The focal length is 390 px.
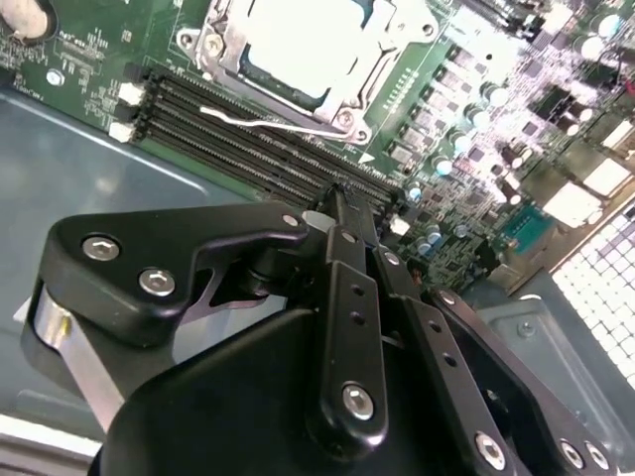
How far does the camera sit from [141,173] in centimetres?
20.0

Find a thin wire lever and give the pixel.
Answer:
[269, 125]

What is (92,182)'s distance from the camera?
0.180m

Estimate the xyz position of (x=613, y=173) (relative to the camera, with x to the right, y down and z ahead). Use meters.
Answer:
(0.139, -0.029, 0.181)

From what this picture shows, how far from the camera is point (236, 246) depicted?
0.098 metres

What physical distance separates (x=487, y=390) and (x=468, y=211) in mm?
147

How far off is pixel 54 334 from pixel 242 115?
14.6 centimetres

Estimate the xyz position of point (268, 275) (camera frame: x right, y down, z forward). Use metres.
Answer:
(-0.013, 0.011, 0.111)

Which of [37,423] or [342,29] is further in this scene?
[342,29]

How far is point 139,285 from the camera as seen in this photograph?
0.071 m

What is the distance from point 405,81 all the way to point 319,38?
46mm

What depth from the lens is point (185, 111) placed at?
197mm

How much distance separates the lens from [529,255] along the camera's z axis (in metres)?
0.221

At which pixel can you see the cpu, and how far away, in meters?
[299,41], 0.173 meters

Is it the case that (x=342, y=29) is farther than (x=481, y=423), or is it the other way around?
(x=342, y=29)

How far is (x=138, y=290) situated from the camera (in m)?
0.070

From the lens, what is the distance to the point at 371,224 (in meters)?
0.143

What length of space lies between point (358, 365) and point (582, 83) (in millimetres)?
192

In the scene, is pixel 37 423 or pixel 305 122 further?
pixel 305 122
